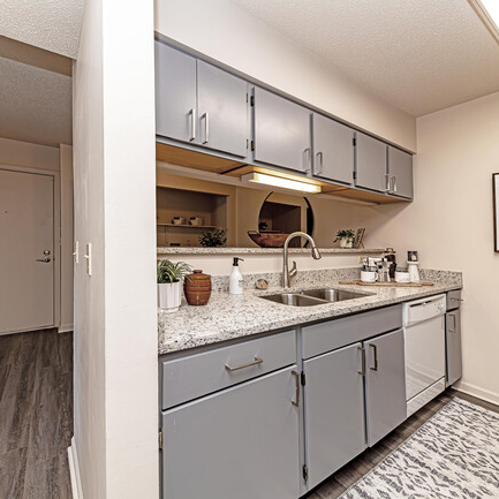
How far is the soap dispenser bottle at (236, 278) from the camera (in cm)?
171.5
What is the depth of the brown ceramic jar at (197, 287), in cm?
141.9
